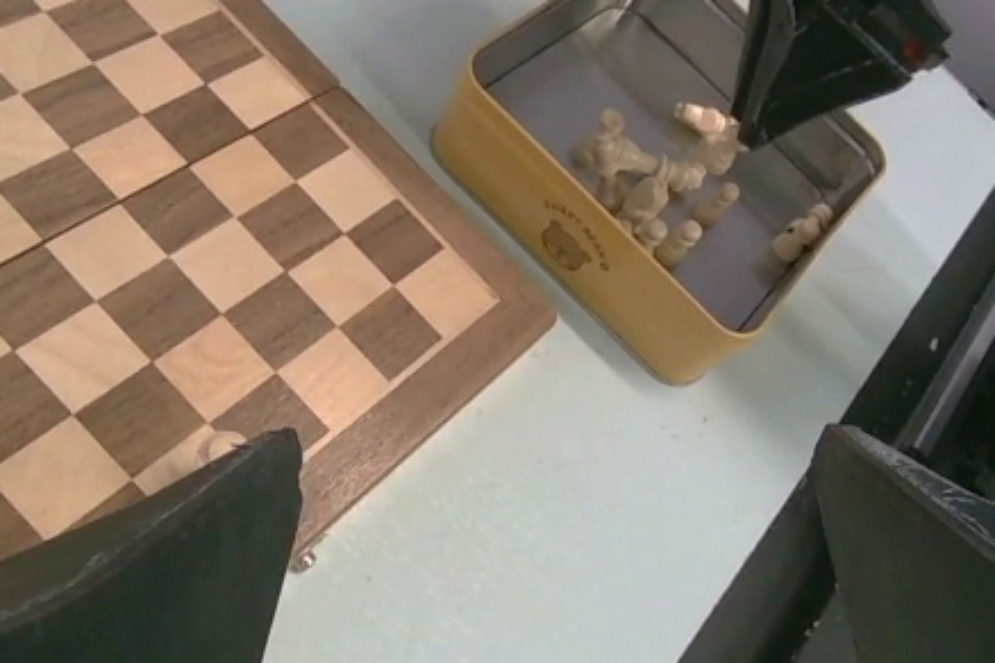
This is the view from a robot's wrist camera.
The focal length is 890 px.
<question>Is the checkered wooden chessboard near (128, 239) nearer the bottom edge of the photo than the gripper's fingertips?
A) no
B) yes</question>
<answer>A</answer>
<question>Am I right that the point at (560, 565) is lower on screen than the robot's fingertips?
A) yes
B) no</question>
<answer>A</answer>
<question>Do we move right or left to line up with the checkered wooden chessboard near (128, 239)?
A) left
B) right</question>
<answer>A</answer>
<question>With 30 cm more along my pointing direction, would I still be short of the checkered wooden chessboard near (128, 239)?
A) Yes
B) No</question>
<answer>B</answer>
